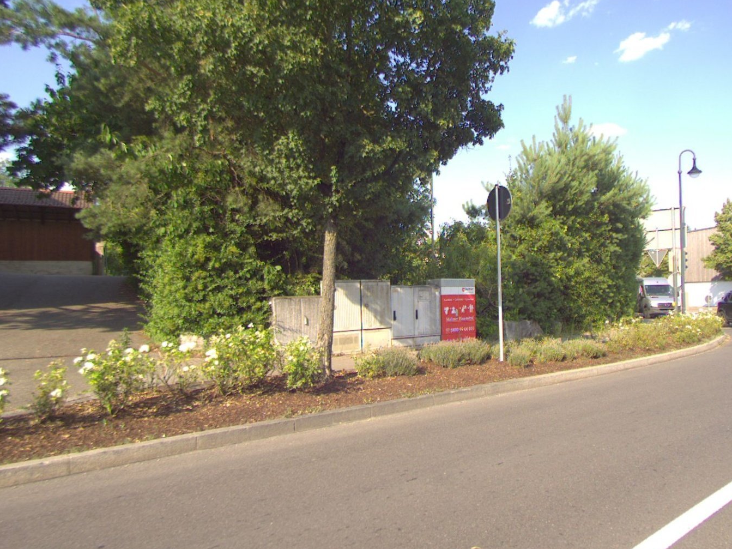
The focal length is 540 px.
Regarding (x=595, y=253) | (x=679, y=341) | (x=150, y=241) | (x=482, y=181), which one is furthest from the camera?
(x=595, y=253)

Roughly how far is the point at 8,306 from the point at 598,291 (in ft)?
57.9

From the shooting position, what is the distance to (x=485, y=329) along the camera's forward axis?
13.7 meters

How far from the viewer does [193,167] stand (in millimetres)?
9881

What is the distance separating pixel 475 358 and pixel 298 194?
13.6 feet

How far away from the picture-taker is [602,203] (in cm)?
1811

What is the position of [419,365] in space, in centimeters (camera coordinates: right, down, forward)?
(90, 145, 895)

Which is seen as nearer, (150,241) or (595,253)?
(150,241)

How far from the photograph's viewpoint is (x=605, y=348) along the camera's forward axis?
1028 centimetres

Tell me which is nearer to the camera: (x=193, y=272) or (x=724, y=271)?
(x=193, y=272)

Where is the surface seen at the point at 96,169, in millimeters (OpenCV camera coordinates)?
(-5032, -1880, 10332)

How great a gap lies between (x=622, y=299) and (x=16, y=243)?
114 feet

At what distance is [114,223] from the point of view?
9483mm

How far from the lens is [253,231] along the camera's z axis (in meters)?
10.6

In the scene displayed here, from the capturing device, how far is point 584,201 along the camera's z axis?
53.1 ft

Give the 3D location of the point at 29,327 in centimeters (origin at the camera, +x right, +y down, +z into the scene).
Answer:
(-715, 110, 1176)

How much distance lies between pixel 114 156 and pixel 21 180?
8.87m

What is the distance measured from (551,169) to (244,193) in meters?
9.05

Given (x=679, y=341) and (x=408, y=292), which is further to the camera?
(x=679, y=341)

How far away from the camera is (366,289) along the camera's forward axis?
11.0 meters

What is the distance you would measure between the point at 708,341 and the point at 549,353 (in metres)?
7.04

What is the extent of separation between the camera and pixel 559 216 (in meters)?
15.9

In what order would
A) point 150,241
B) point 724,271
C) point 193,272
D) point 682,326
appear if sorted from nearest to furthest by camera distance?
point 193,272 < point 150,241 < point 682,326 < point 724,271
